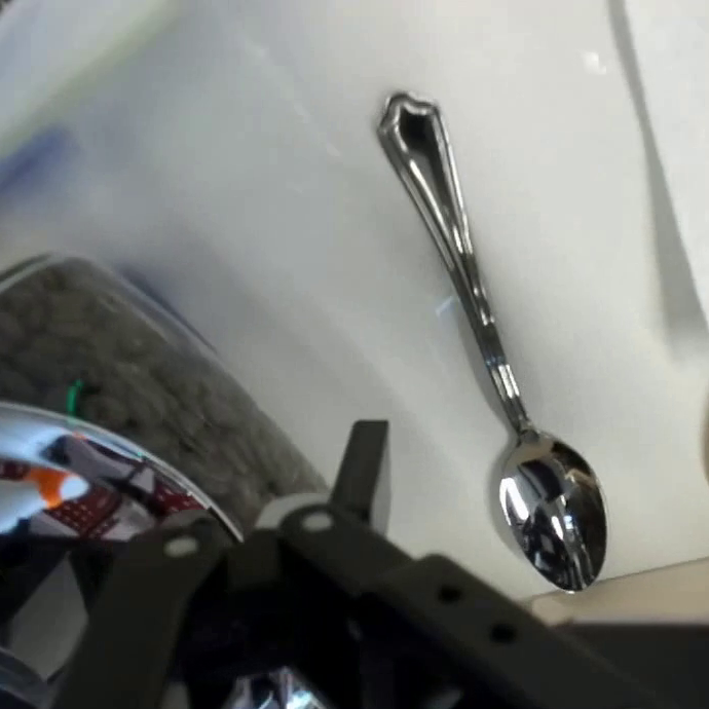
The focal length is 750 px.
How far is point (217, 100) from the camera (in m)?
0.225
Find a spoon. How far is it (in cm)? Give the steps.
Pixel: (484, 325)
Opposite edges: (393, 95), (585, 589)
Size in the image = sqrt((585 - 393)**2 + (589 - 95)**2) = 530 px
Actual size ~ 17.7 cm
Depth = focal length * actual size / size in the image = 750 * 17.7 / 530 = 25.0 cm
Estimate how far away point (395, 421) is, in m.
0.265
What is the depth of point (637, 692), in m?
0.073
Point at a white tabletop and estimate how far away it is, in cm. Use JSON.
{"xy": [574, 258], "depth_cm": 22.8}
